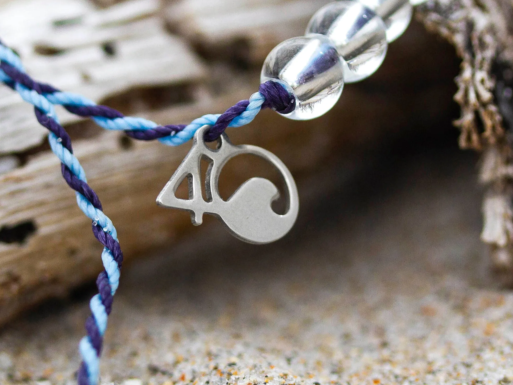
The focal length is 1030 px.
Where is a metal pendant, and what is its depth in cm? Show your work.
Location: (243, 201)
Edges: (178, 168), (295, 218)
Apparent size = sqrt((295 - 178)**2 + (218 - 168)**2) = 127 px
Actual size ~ 1.3 cm
Distance = focal length * actual size / apparent size = 1030 * 1.3 / 127 = 10.5 cm
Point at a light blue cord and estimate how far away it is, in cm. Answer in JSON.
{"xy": [92, 212], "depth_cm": 10.4}
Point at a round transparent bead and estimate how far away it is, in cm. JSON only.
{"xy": [307, 74], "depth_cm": 10.5}
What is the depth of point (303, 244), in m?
0.15
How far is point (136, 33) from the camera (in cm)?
13.0
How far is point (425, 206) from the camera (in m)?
0.15
